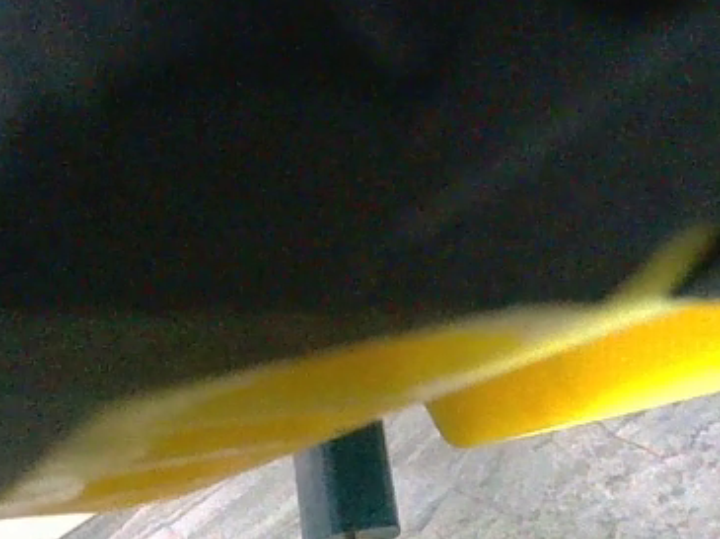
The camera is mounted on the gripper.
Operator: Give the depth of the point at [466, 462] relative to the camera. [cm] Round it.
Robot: 15 cm
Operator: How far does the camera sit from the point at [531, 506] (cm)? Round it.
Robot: 14 cm
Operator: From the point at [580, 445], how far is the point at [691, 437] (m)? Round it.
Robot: 0.02 m
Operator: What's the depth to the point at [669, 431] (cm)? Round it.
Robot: 15 cm
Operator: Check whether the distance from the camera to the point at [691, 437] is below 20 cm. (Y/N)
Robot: Y
